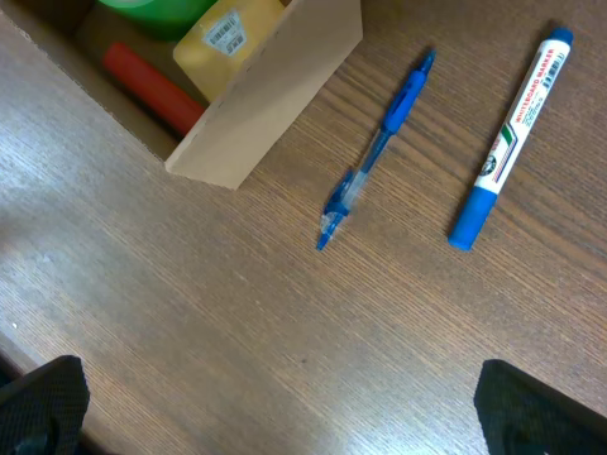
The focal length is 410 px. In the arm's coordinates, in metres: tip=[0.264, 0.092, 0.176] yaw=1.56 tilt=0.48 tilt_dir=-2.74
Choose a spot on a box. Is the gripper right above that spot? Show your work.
Box: pixel (72, 27)
Going straight down, the gripper lands at: (341, 280)
Gap right in the picture ≈ -0.208 m
Gap up in the picture ≈ 0.192 m
Picture right, in the arm's axes = (cos(yaw), sin(yaw)) = (cos(1.56), sin(1.56)) = (0.011, 1.000)
Picture up, in the arm's axes = (-sin(yaw), cos(yaw)) = (-1.000, 0.011)
Move = gap right × picture right + gap up × picture up = -0.208 × (0.011, 1.000) + 0.192 × (-1.000, 0.011) = (-0.194, -0.206) m
Goal = tip + move = (0.264, 0.092) + (-0.194, -0.206) = (0.070, -0.114) m
Length of the move = √((-0.194)² + (-0.206)²) = 0.283 m
Lined up (within 0.02 m)? 0.283 ≥ 0.02, so no
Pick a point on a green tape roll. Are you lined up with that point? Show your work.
Green tape roll: pixel (165, 18)
Going straight down, the gripper lands at: (341, 280)
Gap right in the picture ≈ -0.114 m
Gap up in the picture ≈ 0.174 m
Picture right, in the arm's axes = (cos(yaw), sin(yaw)) = (cos(1.56), sin(1.56)) = (0.011, 1.000)
Picture up, in the arm's axes = (-sin(yaw), cos(yaw)) = (-1.000, 0.011)
Move = gap right × picture right + gap up × picture up = -0.114 × (0.011, 1.000) + 0.174 × (-1.000, 0.011) = (-0.175, -0.112) m
Goal = tip + move = (0.264, 0.092) + (-0.175, -0.112) = (0.089, -0.020) m
Length of the move = √((-0.175)² + (-0.112)²) = 0.208 m
Lined up (within 0.02 m)? 0.208 ≥ 0.02, so no
